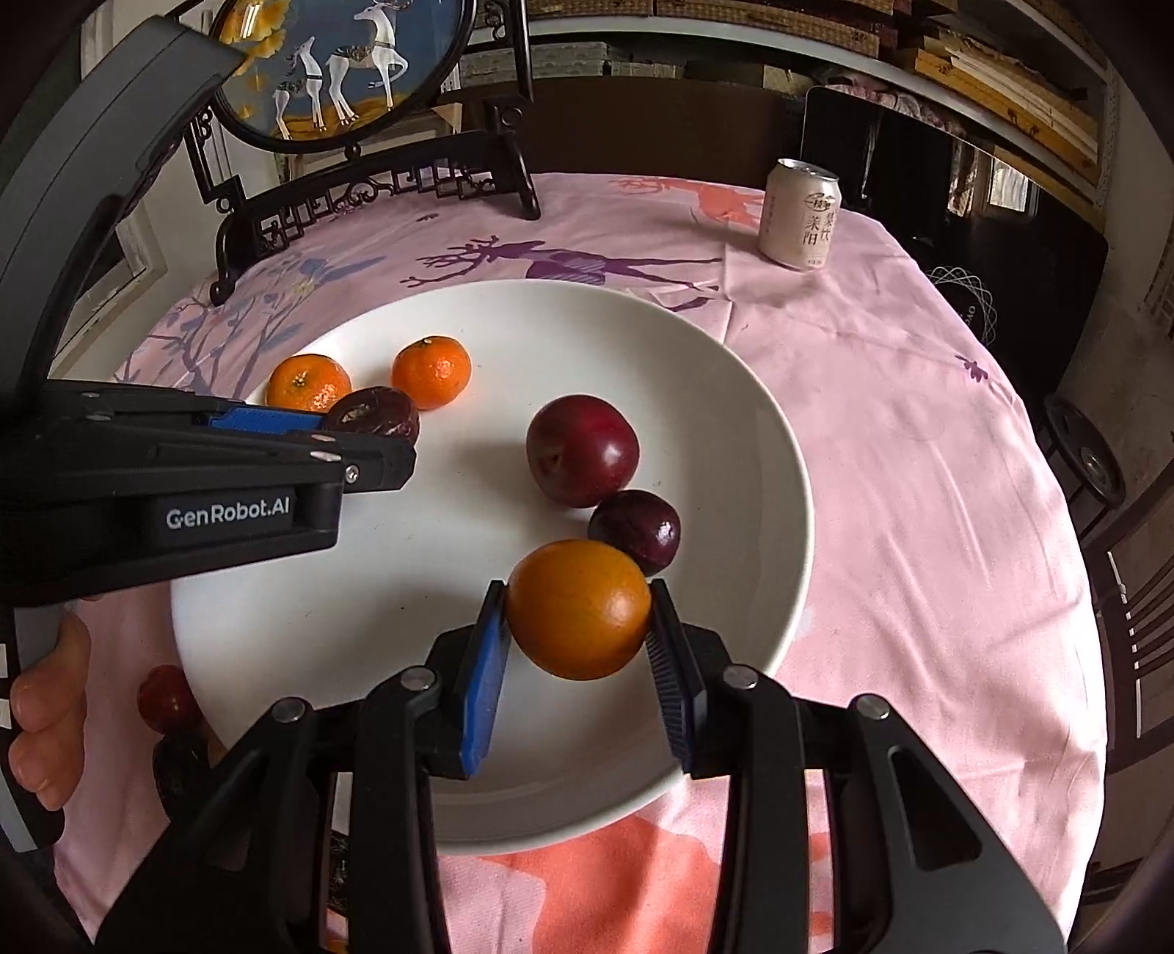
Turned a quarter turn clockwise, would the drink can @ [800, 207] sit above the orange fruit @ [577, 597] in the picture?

no

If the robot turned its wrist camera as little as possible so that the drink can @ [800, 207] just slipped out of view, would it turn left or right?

left

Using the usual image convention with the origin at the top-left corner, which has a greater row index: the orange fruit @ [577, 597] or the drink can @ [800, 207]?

the orange fruit

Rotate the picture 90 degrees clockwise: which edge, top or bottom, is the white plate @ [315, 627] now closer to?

top

